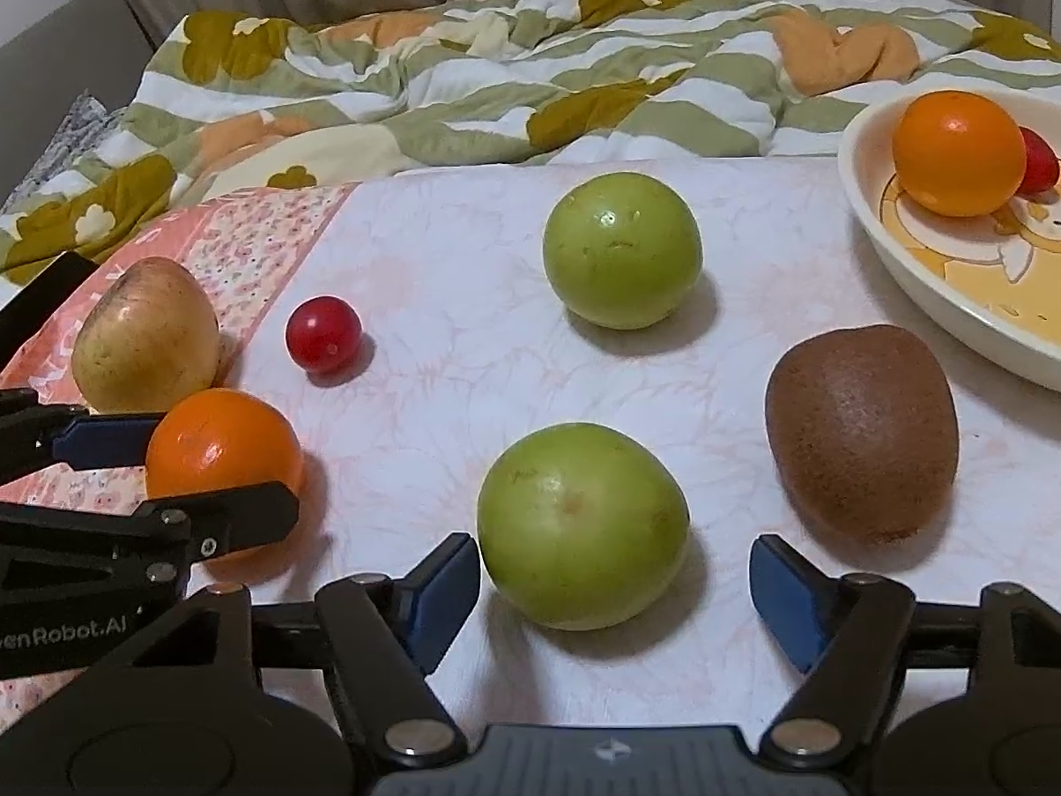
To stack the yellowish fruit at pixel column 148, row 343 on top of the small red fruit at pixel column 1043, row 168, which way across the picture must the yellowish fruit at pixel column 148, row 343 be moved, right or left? right
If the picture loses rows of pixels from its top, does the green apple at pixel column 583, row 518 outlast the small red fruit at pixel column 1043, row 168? yes
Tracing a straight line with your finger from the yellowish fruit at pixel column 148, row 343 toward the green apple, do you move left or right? right
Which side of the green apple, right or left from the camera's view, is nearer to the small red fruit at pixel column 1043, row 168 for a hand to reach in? right
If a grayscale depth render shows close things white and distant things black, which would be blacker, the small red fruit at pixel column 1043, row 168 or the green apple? the small red fruit
